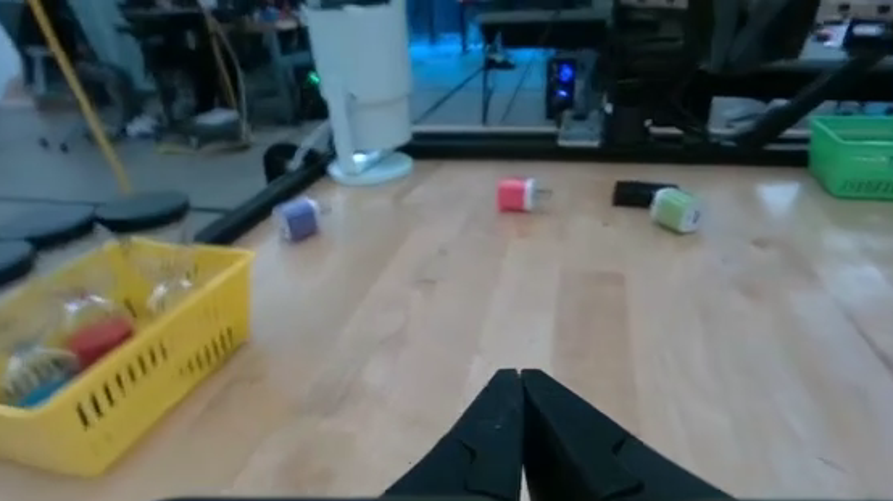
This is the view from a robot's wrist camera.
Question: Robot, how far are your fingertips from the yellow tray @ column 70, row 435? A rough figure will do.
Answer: roughly 223 mm

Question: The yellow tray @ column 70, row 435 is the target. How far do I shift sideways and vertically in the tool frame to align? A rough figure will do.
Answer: 185 mm left; 80 mm down

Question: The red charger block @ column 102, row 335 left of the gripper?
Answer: yes

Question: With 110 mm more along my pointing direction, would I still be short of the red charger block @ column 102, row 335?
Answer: yes

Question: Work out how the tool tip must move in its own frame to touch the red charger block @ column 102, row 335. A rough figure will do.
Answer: 222 mm left; 69 mm down; 177 mm forward

